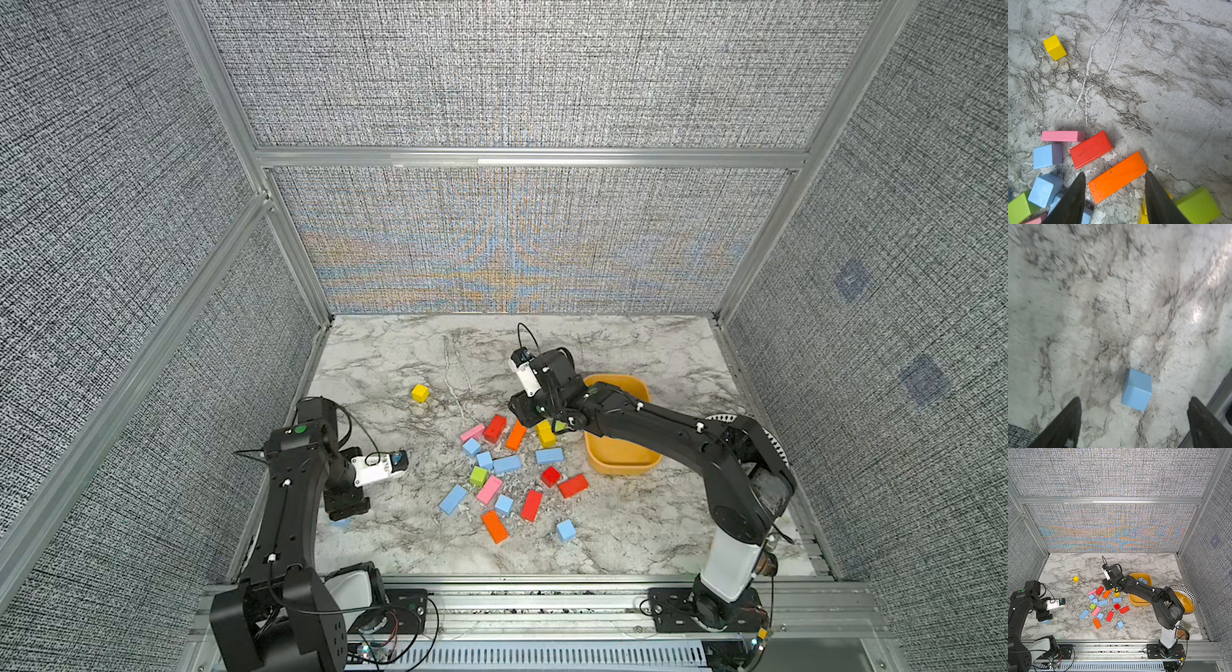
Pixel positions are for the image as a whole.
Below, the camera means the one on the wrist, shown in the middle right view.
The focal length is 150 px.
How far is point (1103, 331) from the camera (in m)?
0.183
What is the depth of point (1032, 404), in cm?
23.2
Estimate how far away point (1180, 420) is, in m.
0.220
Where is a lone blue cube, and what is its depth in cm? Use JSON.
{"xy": [1137, 392], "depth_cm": 17.4}
